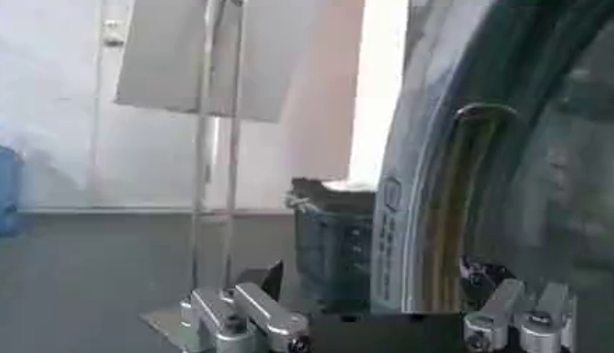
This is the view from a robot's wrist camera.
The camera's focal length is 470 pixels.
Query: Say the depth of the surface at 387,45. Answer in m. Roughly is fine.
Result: 1.76
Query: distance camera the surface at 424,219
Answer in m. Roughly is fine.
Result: 0.30
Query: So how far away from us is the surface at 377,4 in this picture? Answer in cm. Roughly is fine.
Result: 180
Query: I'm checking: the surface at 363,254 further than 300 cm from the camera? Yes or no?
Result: no
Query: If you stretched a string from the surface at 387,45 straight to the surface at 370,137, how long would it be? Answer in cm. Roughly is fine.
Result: 38
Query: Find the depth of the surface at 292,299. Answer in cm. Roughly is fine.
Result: 156
